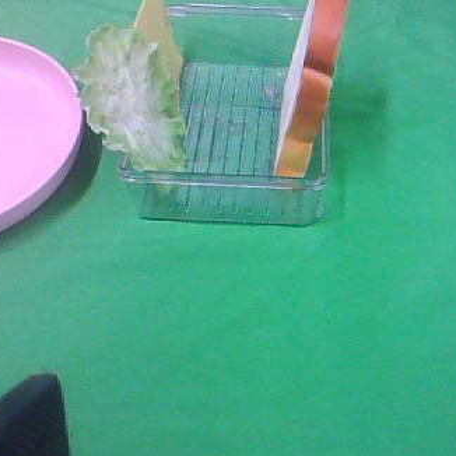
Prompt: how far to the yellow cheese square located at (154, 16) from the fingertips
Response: 443 mm

